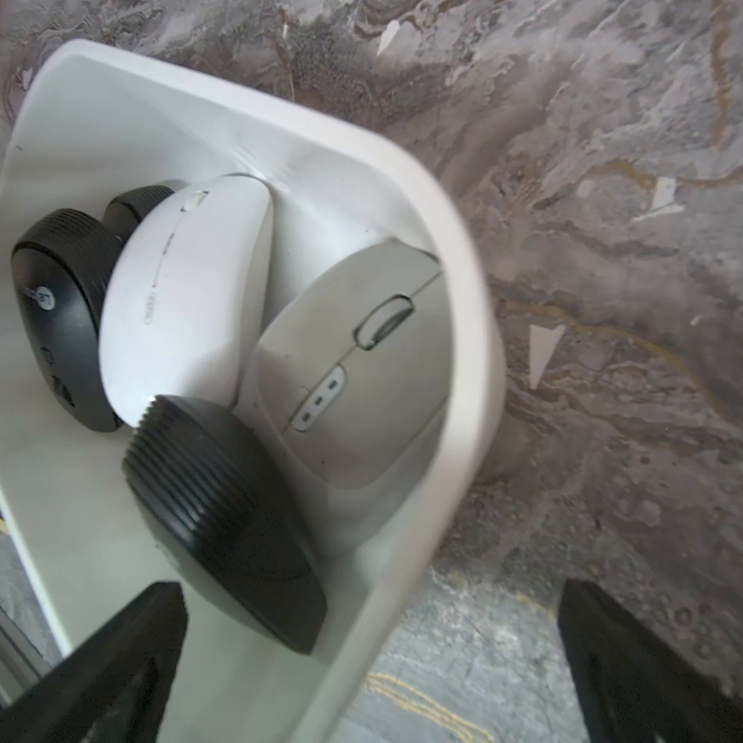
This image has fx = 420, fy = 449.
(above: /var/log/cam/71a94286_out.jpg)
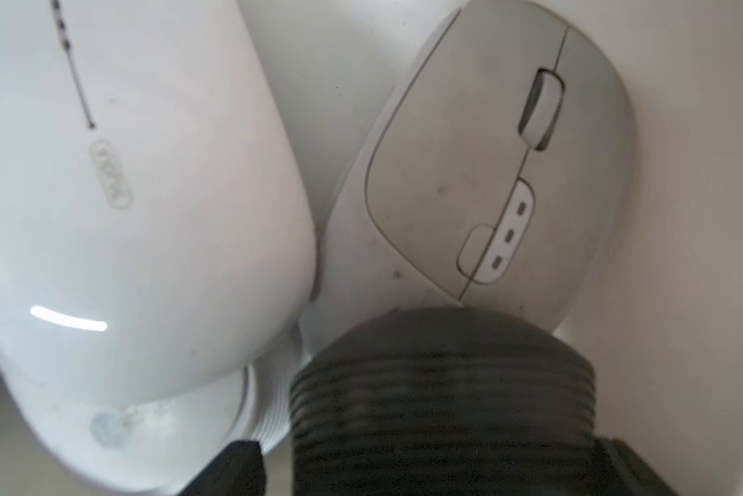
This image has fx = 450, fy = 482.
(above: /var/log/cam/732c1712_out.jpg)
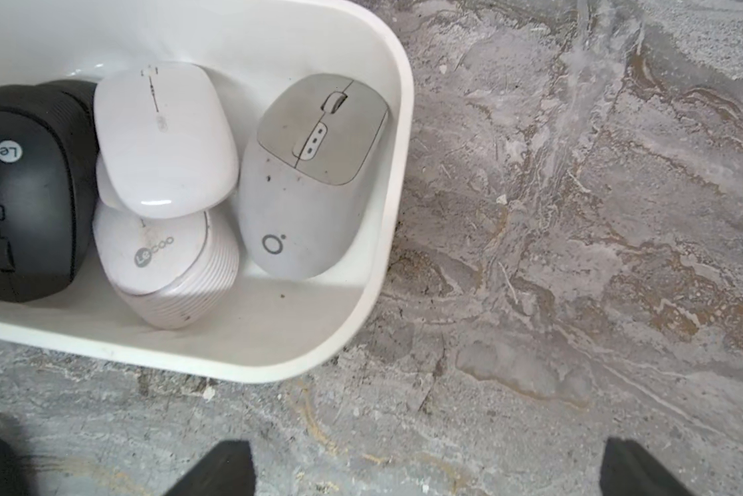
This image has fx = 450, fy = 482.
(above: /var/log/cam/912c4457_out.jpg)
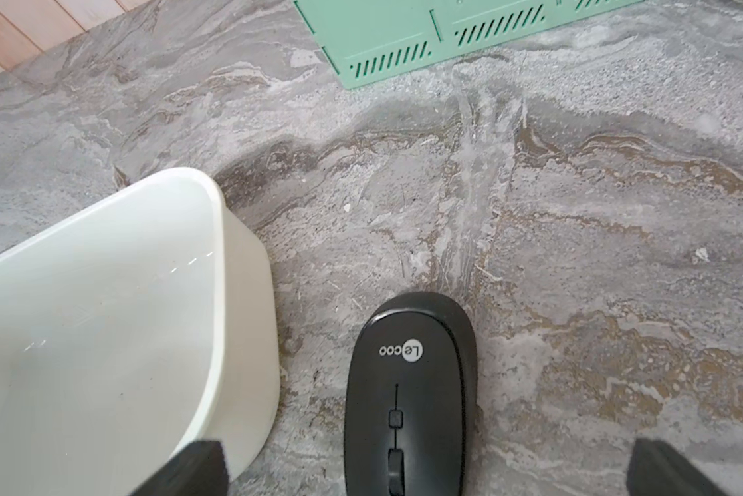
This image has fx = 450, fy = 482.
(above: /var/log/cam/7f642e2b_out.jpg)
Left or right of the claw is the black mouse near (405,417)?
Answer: left
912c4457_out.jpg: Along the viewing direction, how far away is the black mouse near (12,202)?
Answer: 20.9 cm
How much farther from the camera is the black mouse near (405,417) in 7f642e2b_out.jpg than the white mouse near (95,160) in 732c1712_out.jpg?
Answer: 11.8 cm
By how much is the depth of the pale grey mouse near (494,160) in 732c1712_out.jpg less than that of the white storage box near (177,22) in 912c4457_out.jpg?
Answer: 15.3 cm
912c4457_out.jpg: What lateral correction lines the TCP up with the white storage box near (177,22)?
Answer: 14.2 cm left
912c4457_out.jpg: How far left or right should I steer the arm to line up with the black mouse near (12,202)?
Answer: 19.7 cm left
